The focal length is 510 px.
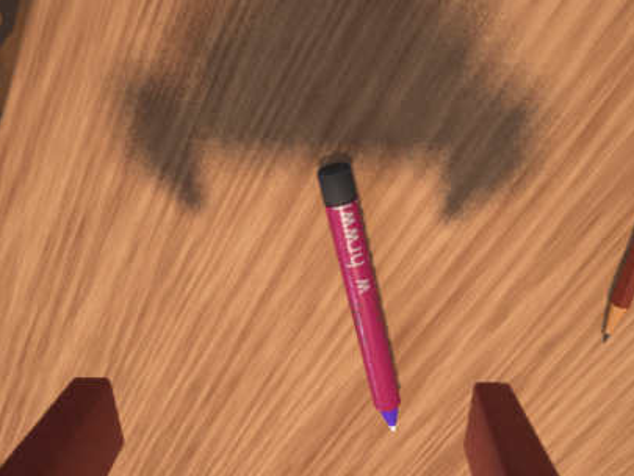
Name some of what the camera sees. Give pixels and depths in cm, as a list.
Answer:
- marker (360, 285): 21.1 cm

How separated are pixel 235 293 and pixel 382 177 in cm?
8.5

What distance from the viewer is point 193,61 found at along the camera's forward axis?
19.5cm

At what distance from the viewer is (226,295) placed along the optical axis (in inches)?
9.23

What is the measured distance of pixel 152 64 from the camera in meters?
0.196

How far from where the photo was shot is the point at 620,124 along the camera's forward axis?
0.619 ft

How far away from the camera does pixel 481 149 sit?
7.77 inches

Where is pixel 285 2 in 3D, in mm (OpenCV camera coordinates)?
(-11, -82, 183)

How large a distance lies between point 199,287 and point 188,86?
8.7cm

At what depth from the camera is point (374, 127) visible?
0.649 feet

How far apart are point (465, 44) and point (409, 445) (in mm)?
196

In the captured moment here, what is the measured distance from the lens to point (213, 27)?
0.620ft

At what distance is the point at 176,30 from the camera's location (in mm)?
191

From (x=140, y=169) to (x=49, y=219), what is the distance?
49 millimetres

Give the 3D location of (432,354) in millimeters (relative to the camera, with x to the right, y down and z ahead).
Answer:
(55, 56, 239)
